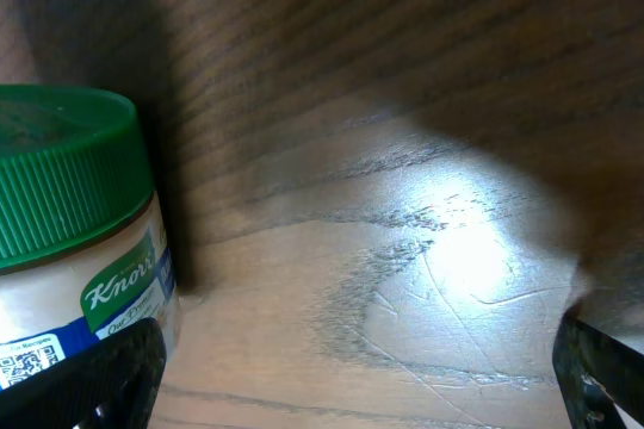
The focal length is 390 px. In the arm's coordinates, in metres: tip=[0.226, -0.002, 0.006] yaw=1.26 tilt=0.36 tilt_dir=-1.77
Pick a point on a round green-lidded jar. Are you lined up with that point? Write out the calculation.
Round green-lidded jar: at (75, 278)
Going straight down, the gripper lands at: (379, 301)
Gap right in the image ≈ -0.058 m
Gap up in the image ≈ 0.022 m
Image right, in the arm's axes = (cos(yaw), sin(yaw)) = (cos(1.26), sin(1.26)) = (0.306, 0.952)
Image up, in the arm's axes = (-sin(yaw), cos(yaw)) = (-0.952, 0.306)
Move = gap right · image right + gap up · image up = -0.058 · (0.306, 0.952) + 0.022 · (-0.952, 0.306) = (-0.039, -0.048) m
Target = tip + move = (0.226, -0.002) + (-0.039, -0.048) = (0.187, -0.050) m
Length of the move = √((-0.039)² + (-0.048)²) = 0.062 m
Lined up (within 0.02 m)? 0.062 ≥ 0.02, so no
